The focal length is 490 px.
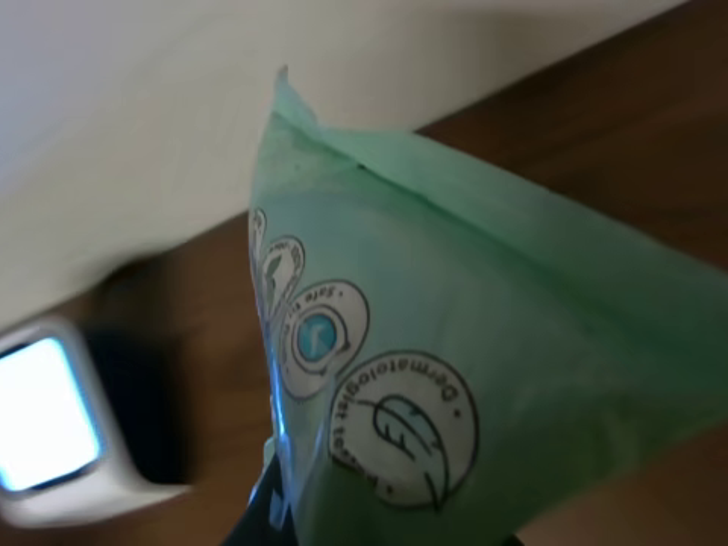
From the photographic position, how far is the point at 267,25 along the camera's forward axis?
210mm

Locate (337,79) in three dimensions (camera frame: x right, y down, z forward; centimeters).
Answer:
(-1.4, -10.0, 25.3)

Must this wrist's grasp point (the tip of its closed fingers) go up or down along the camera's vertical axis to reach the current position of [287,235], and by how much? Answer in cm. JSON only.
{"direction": "up", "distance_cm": 4.2}

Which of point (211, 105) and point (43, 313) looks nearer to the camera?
point (211, 105)

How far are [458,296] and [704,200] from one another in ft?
0.79

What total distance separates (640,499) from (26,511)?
0.34 meters

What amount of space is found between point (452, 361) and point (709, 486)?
0.23 m

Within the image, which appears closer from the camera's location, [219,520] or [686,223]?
[686,223]

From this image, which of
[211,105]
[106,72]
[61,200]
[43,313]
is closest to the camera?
[106,72]

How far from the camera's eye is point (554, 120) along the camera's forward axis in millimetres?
288

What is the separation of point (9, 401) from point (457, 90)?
1.055 feet

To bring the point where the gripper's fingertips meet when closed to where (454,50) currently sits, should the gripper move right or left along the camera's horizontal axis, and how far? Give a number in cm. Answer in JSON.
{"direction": "right", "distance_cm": 5.0}

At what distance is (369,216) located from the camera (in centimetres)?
9.2

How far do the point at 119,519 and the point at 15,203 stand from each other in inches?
8.68

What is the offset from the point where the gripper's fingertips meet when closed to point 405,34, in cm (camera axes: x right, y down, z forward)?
(2.3, -15.0, 14.3)

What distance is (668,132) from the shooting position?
0.27 meters

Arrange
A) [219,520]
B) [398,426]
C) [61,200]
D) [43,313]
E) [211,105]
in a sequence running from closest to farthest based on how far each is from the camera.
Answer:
[398,426]
[211,105]
[61,200]
[219,520]
[43,313]

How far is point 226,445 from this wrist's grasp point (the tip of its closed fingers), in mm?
251

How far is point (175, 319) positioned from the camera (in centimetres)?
35.3

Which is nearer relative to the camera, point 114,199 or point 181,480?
point 114,199

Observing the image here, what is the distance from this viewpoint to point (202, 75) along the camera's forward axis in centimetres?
22.4

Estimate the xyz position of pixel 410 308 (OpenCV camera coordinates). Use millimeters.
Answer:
(7, 6, 78)

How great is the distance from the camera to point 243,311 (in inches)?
13.17

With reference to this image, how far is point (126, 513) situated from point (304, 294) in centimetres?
33.0

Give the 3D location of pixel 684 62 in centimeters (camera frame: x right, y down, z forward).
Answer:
(17.5, -11.5, 27.0)

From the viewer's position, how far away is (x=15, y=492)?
0.28 metres

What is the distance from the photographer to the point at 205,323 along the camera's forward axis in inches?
13.52
